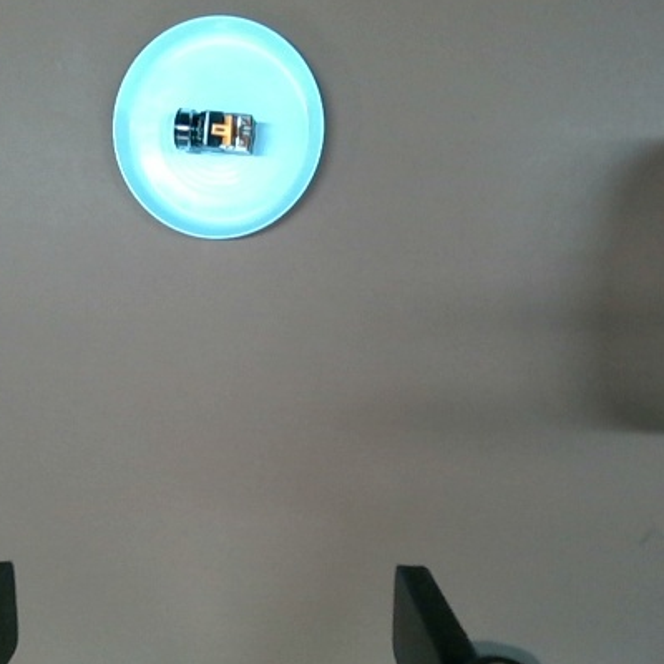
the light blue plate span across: 0.19 m.
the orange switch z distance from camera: 0.54 m.
